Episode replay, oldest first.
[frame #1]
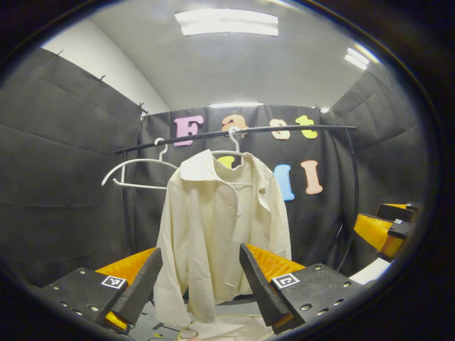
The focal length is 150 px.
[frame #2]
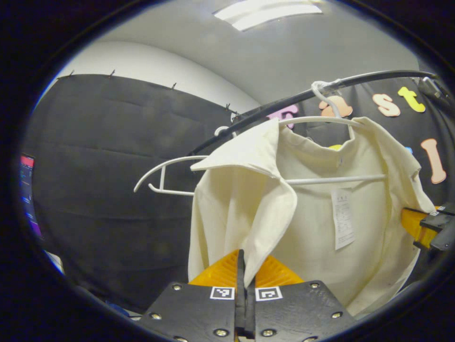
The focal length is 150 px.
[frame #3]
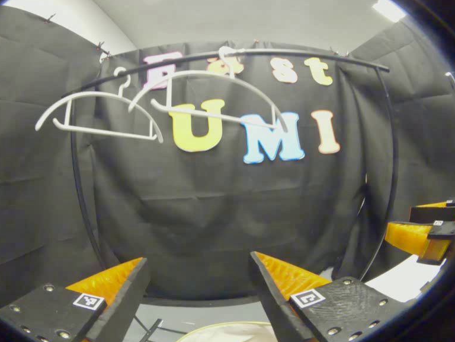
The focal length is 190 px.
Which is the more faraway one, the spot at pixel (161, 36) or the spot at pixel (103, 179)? the spot at pixel (161, 36)
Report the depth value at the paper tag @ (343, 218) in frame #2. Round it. 17 cm
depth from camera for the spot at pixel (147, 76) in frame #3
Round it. 109 cm
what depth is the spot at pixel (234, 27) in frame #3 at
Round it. 186 cm
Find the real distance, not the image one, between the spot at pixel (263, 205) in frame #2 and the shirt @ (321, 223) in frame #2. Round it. 12 cm
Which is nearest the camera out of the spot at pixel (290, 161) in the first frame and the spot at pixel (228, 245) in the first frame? the spot at pixel (228, 245) in the first frame
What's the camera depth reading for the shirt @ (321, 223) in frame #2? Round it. 18 cm
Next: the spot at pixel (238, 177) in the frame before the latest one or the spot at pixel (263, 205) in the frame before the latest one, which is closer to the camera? the spot at pixel (263, 205) in the frame before the latest one
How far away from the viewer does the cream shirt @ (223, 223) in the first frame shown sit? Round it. 38 cm
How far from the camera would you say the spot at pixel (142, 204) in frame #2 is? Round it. 81 cm
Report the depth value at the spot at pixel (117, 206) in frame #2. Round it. 70 cm
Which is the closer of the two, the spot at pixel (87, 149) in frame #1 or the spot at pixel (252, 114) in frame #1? the spot at pixel (87, 149) in frame #1
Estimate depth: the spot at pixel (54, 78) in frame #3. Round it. 63 cm
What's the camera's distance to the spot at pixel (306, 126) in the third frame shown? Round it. 97 cm
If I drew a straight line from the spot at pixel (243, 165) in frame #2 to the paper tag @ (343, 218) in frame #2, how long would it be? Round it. 19 cm
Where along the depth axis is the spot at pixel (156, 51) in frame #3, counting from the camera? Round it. 108 cm
